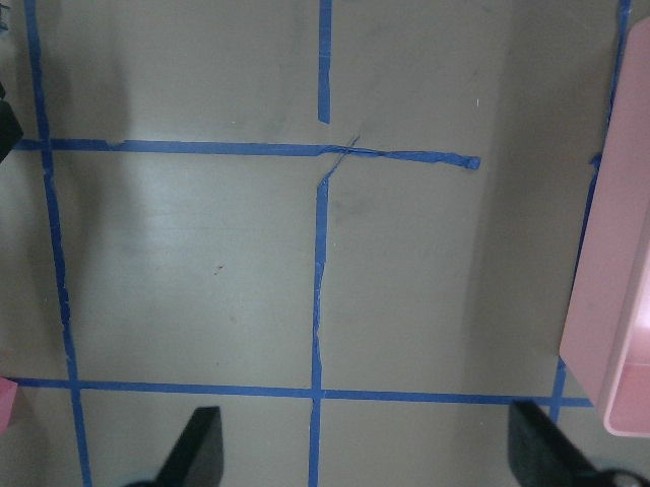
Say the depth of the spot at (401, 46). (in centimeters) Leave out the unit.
38

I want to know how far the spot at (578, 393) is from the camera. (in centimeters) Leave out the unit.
46

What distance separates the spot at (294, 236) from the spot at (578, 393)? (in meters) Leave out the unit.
0.32

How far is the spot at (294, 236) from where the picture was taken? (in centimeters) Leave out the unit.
43

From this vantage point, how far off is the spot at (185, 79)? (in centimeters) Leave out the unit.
39

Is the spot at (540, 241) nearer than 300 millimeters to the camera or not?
nope

